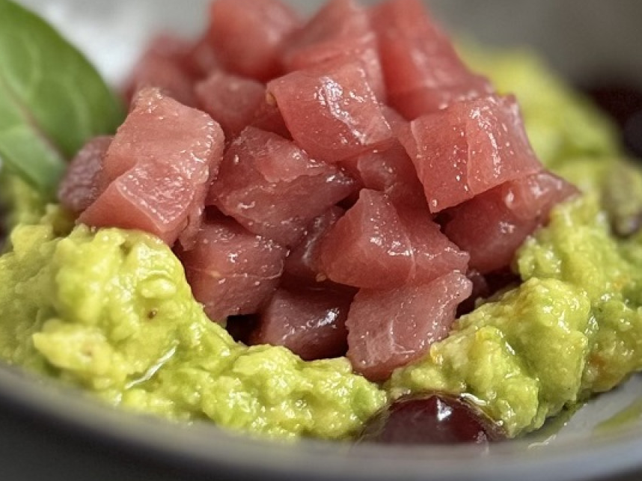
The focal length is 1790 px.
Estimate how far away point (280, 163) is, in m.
0.199
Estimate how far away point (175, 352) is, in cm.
19.0
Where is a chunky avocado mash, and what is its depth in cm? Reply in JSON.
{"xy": [264, 388], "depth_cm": 18.8}
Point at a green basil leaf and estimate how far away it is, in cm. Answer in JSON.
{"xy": [11, 75], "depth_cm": 22.4}
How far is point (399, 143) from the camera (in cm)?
20.6
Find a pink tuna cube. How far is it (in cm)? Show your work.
Location: (158, 169)
Edge pixels: (126, 227), (189, 107)
Size in pixels = √((189 − 126)² + (227 − 107)²) = 136 px
Real size ≈ 1.5 cm
Depth = focal length × real size ÷ size in pixels = 1790 × 1.5 ÷ 136 = 19.7 cm
